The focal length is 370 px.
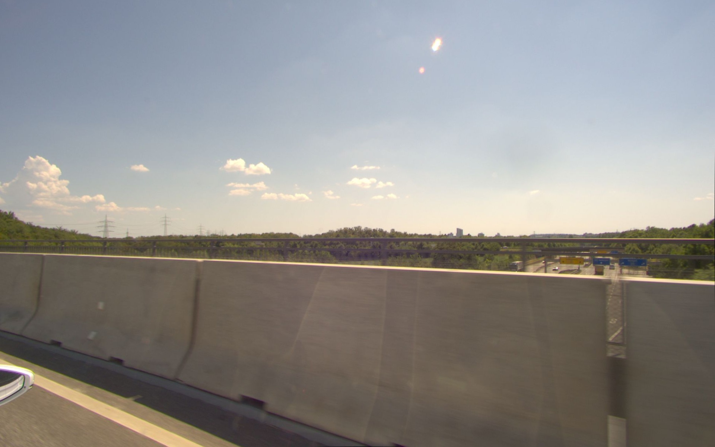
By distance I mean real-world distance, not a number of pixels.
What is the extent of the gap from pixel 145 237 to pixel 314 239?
16.9 feet

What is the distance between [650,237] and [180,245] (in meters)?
8.74

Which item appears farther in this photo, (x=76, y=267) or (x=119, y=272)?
(x=76, y=267)

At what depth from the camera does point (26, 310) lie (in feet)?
17.9

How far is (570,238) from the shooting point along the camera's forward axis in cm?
460

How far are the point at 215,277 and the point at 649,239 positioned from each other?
4.80 meters

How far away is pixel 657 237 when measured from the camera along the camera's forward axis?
163 inches

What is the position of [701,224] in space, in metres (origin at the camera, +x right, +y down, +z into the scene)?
(34.75, -0.56, 36.97)

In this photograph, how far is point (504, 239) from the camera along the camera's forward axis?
5018 mm

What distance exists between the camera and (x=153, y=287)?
13.3 ft

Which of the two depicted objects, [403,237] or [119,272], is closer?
[119,272]

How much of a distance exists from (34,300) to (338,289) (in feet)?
185

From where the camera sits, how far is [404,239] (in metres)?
5.77

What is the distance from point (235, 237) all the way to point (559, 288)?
595 centimetres

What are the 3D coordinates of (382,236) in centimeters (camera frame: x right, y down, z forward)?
(40, 10, 603)

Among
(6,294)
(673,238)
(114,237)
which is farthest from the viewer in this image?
(114,237)

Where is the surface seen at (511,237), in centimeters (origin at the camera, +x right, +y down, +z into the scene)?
(207, 9, 492)

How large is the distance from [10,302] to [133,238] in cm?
368

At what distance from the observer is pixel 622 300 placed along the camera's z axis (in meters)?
4.17

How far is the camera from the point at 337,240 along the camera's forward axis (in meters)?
6.47

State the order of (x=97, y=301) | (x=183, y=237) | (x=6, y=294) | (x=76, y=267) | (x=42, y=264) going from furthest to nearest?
(x=183, y=237), (x=6, y=294), (x=42, y=264), (x=76, y=267), (x=97, y=301)

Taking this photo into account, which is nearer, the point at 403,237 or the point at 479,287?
the point at 479,287

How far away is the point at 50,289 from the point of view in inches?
206
